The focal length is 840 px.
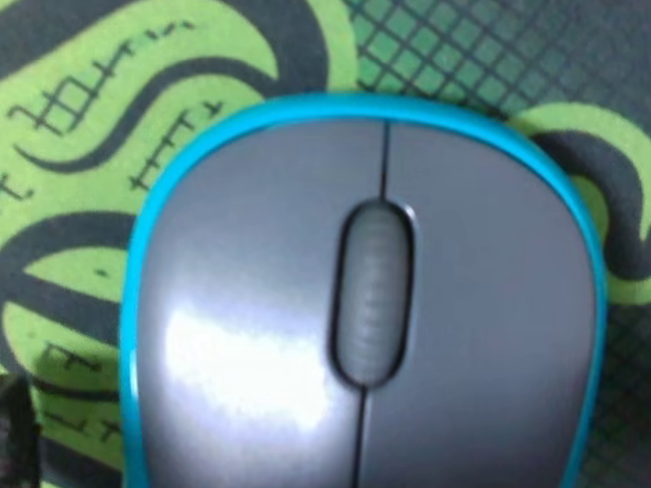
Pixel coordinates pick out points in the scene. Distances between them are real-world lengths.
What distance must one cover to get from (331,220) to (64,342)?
0.05 m

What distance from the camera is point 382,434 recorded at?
97mm

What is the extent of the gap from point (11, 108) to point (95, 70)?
0.51 inches

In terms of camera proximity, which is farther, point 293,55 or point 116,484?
point 116,484

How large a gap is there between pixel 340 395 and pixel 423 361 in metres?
0.01

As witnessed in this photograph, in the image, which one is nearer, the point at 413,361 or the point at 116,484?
the point at 413,361

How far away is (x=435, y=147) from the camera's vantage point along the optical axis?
0.318 feet

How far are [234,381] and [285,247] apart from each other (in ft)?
0.05

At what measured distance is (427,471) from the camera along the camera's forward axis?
97 mm

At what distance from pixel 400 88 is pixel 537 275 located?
0.03 m

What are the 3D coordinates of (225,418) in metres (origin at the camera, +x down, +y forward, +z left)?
(0.020, 0.096, 0.011)

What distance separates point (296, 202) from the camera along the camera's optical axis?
0.10 meters

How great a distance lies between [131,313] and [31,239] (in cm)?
2.8

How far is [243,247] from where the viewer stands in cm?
9.6

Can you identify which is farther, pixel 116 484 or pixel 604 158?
pixel 116 484

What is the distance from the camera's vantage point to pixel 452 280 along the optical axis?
0.318ft

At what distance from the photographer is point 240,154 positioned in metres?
0.10

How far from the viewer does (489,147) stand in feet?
0.32

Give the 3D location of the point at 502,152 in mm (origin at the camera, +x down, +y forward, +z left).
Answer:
(-11, 98, -21)

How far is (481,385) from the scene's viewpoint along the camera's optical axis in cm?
9.8

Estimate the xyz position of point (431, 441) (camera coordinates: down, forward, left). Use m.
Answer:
(0.023, 0.097, -0.012)
